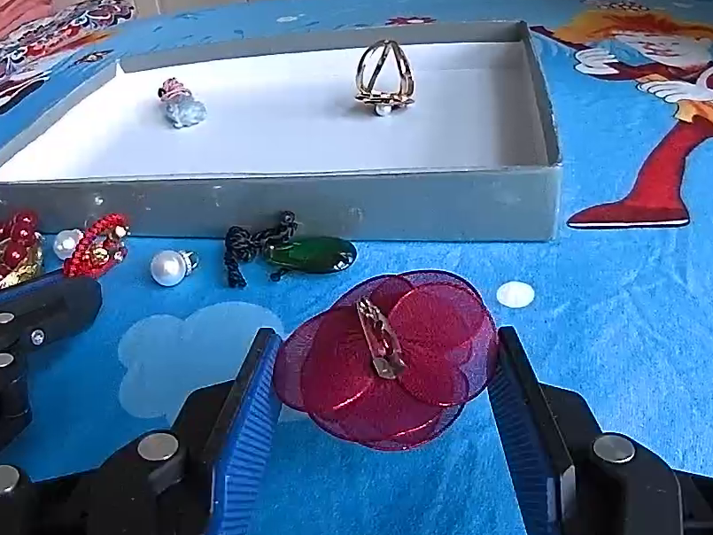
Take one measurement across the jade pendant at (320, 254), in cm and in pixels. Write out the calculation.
Real span ≈ 3.3 cm
Endpoints: (266, 261), (356, 251)
Span in the image = √((356 - 266)² + (261 - 251)²) = 91 px
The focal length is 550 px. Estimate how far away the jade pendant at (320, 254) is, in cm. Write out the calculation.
Distance from the camera = focal length · real span / span in the image = 550 · 3.3 / 91 = 19.9 cm
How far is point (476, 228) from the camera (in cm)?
19.5
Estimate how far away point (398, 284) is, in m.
0.12
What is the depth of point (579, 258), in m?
0.19
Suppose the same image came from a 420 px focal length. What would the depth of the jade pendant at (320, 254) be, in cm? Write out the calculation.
Distance from the camera = focal length · real span / span in the image = 420 · 3.3 / 91 = 15.2 cm
